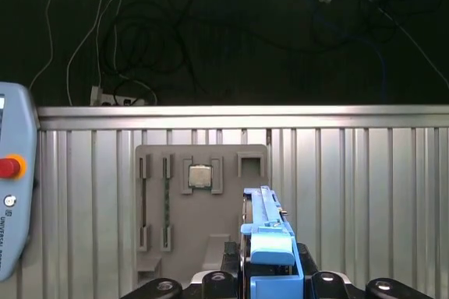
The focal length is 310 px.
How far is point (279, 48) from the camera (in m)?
1.317
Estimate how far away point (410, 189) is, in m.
0.500
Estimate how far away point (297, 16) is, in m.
1.314
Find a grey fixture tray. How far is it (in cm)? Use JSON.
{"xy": [200, 204], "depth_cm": 47.8}
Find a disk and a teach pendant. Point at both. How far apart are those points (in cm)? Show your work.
Disk: at (269, 238), depth ≈ 13.7 cm
Teach pendant: at (12, 180), depth ≈ 44.4 cm
Offset across the image ≈ 35.5 cm
Depth offset = 44.4 - 13.7 = 30.7 cm
Distance = √(offset across the image² + depth offset²) = √(35.5² + 30.7²) = 46.9 cm
